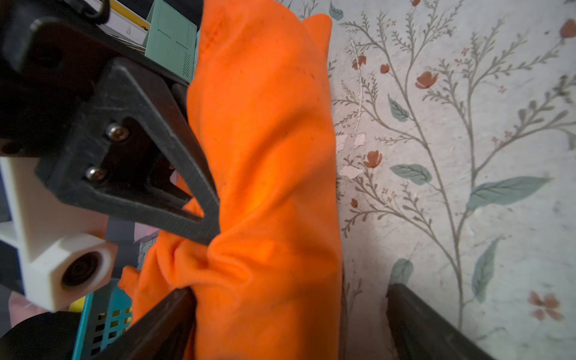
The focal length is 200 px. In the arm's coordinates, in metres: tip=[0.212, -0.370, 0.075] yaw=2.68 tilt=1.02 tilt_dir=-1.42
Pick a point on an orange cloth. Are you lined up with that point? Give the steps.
Orange cloth: pixel (279, 166)
Going straight down, the gripper lands at: (350, 277)
Gap right in the picture ≈ 0.024 m, after correcting for the viewing angle (in raw pixels, the point is left of the landing spot)
Gap up in the picture ≈ 0.046 m
Picture right, in the arm's axes = (cos(yaw), sin(yaw)) = (cos(2.68), sin(2.68)) = (-0.895, 0.445)
Picture up, in the arm's axes = (-sin(yaw), cos(yaw)) = (-0.445, -0.895)
Move = gap right * picture right + gap up * picture up = 0.024 * (-0.895, 0.445) + 0.046 * (-0.445, -0.895) = (-0.042, -0.030) m
Goal = tip + move = (0.212, -0.370) + (-0.042, -0.030) = (0.170, -0.400) m
Length of the move = sqrt((-0.042)^2 + (-0.030)^2) = 0.052 m
Lined up (within 0.02 m)? 0.052 >= 0.02, so no
